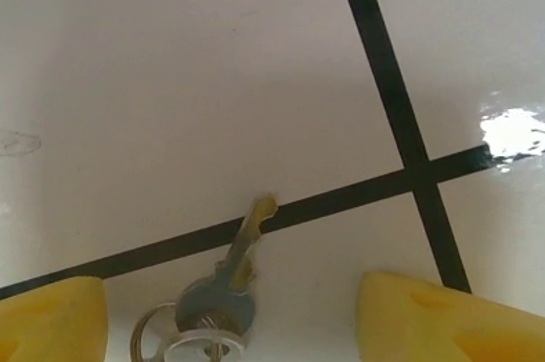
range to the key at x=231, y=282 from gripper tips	0.003 meters.
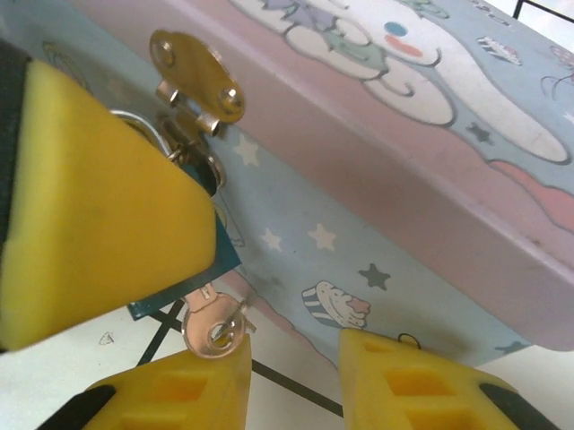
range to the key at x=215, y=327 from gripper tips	0.027 meters.
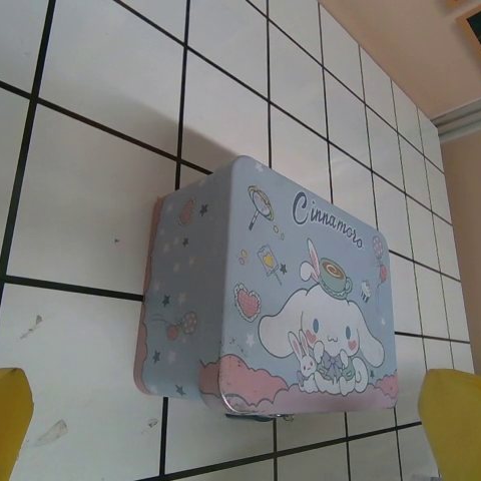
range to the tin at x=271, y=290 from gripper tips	0.114 meters.
